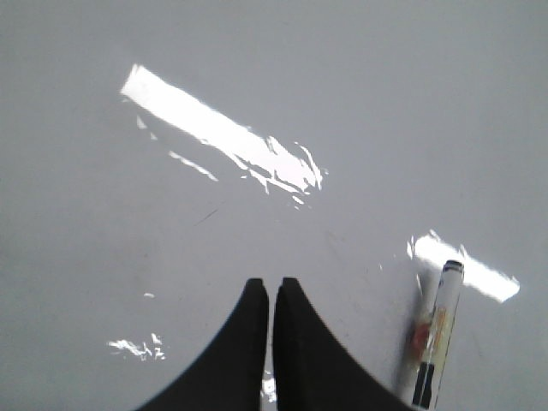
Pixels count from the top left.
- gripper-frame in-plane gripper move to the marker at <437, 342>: right by 12.1 cm / down by 14.3 cm
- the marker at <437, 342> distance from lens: 31.1 cm
